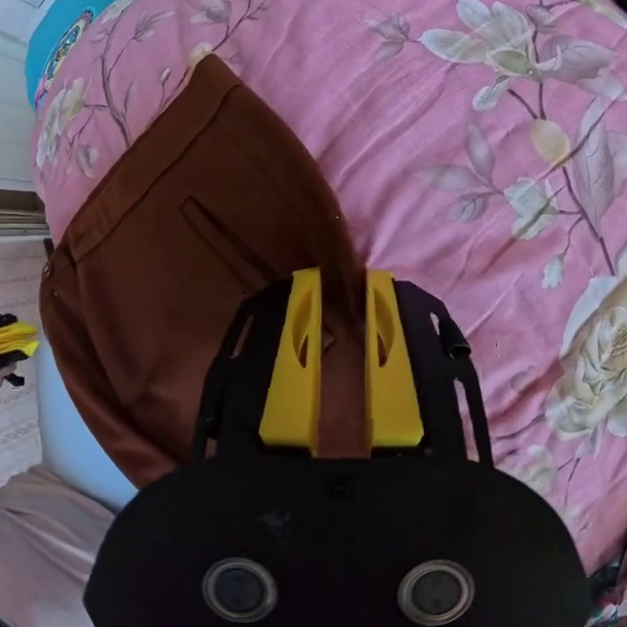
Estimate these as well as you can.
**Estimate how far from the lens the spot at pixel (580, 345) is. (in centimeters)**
12.3 centimeters.

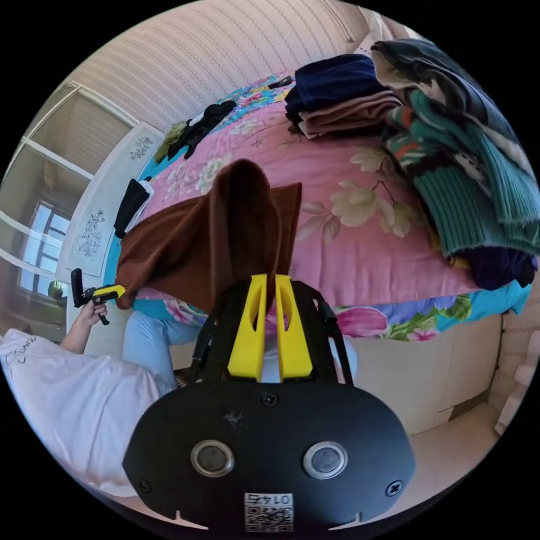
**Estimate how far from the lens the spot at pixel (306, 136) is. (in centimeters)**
26.0 centimeters.

